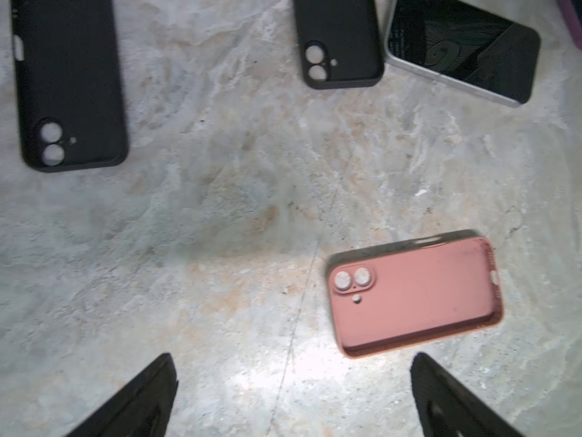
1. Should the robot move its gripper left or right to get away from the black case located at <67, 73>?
right
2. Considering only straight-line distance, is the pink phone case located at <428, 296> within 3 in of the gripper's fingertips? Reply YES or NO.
NO
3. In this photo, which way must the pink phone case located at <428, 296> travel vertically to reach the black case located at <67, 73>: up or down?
up
